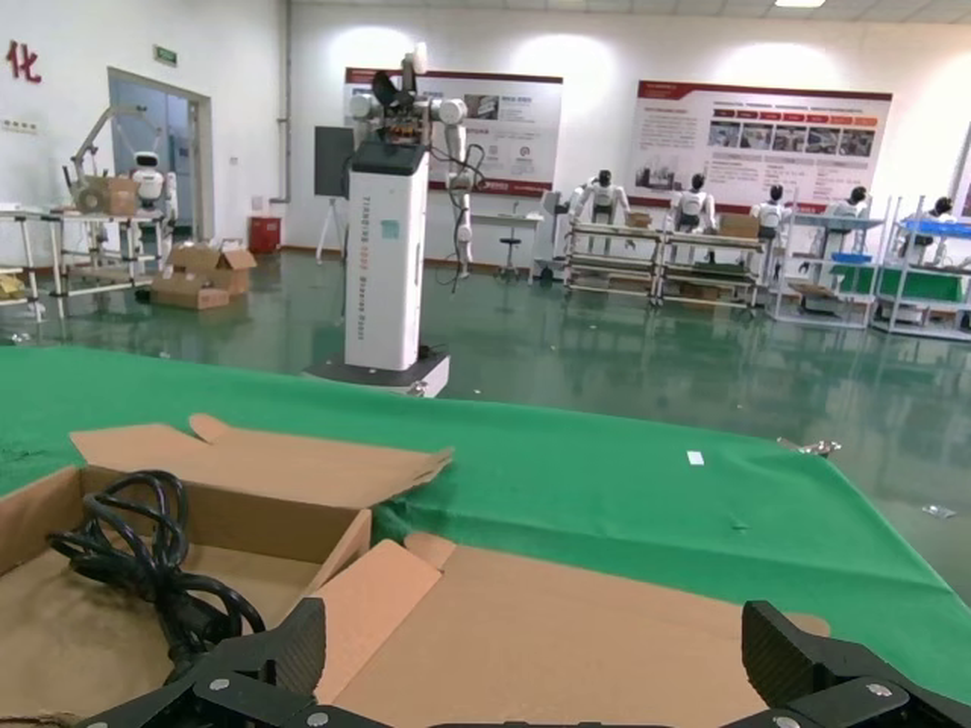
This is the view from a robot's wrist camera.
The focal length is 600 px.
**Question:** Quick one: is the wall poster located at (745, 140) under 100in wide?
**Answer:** yes

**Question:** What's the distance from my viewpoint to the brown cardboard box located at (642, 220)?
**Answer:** 253.6in

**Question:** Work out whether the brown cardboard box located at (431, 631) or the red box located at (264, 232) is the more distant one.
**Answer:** the red box

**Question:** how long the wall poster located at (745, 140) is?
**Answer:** 98.7in

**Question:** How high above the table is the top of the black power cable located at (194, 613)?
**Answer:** 2.3in

